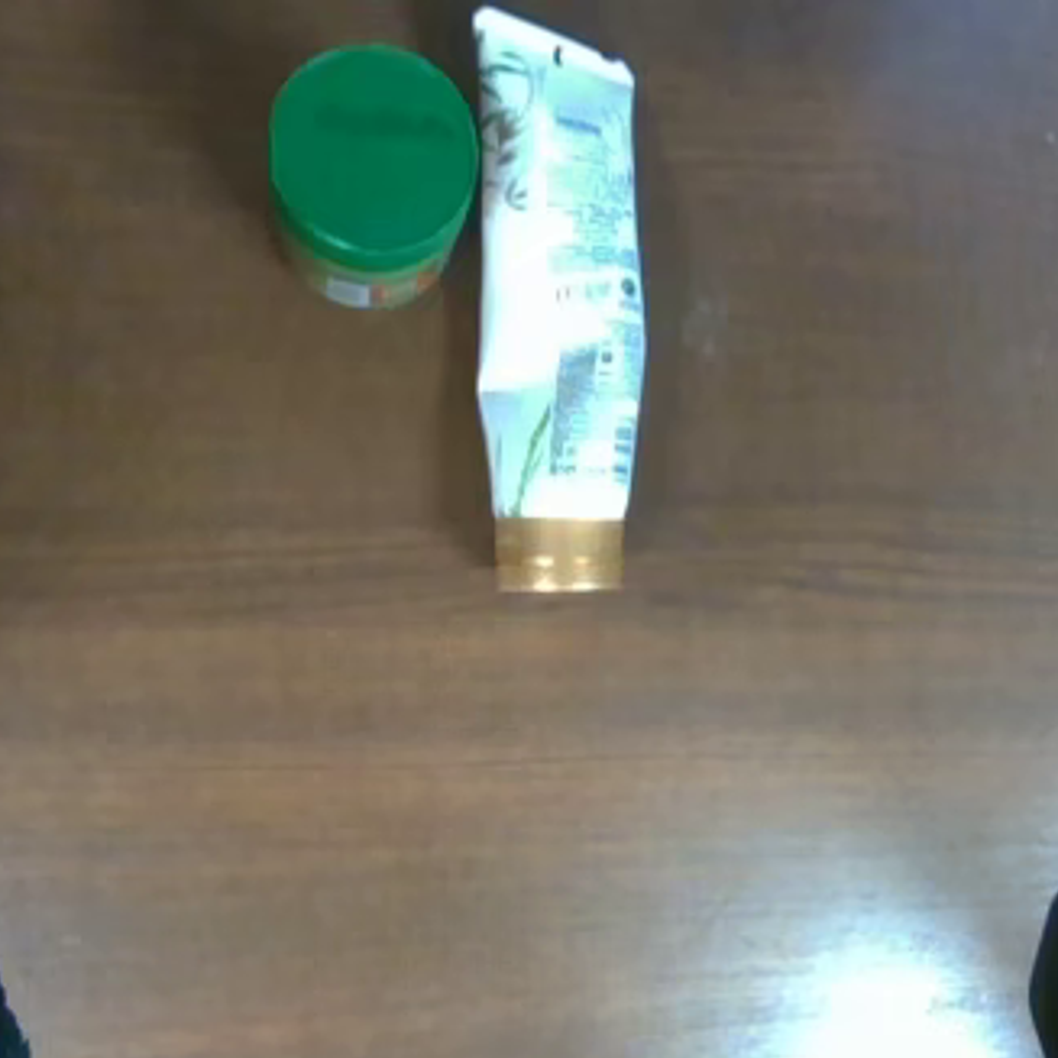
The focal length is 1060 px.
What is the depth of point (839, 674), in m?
0.450
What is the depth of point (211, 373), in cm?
40.4
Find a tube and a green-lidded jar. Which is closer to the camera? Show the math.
Tube: at (561, 351), depth ≈ 38.6 cm
Green-lidded jar: at (373, 127), depth ≈ 32.9 cm
Depths: 32.9 < 38.6
Answer: green-lidded jar
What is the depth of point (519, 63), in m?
0.384
